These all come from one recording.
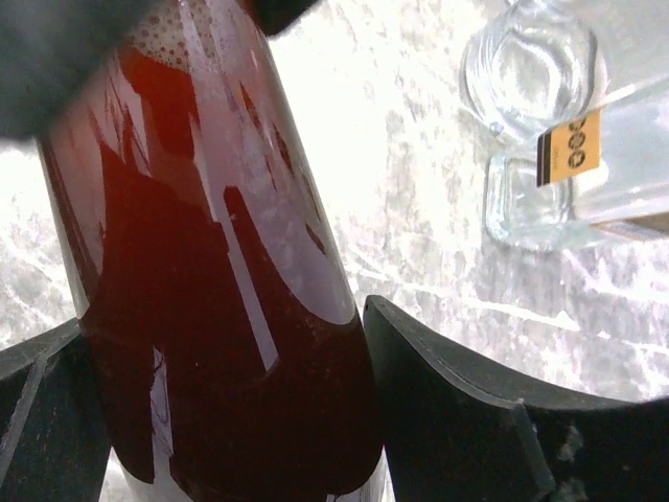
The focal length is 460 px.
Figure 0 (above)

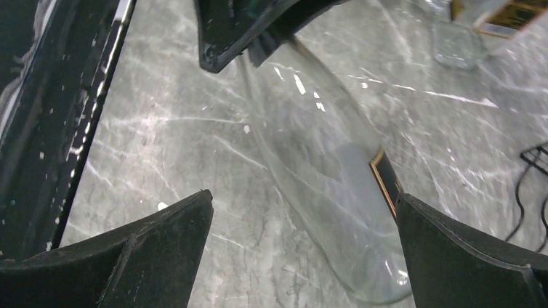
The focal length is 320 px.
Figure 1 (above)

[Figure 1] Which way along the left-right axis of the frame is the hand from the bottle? left
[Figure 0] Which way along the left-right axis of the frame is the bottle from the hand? right
